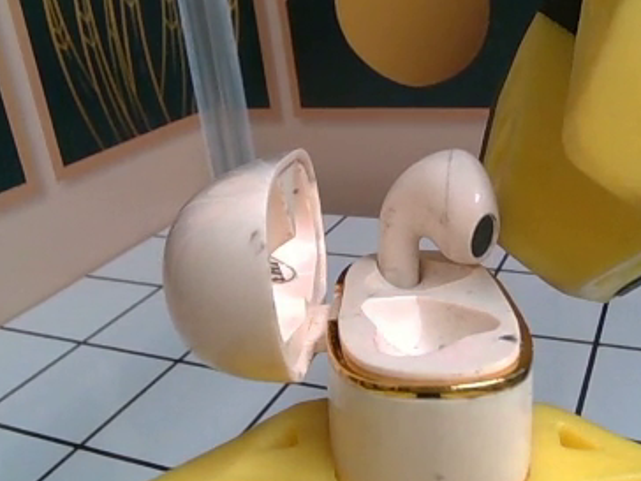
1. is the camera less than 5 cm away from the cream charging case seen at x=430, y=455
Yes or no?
No.
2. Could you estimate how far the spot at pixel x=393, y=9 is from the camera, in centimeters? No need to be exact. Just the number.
74
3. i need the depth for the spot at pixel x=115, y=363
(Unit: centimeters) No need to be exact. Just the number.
57
